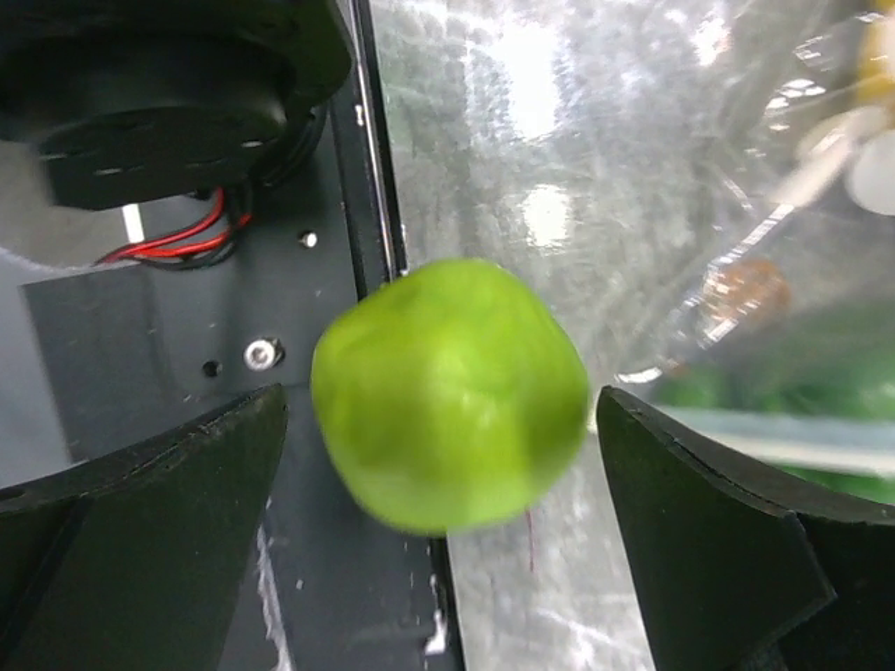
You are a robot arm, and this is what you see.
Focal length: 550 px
Prompt: Tell the distance of the fingers tips to the smooth lime apple near (x=452, y=390). Report lengths in inches. Round it.
Response: 1

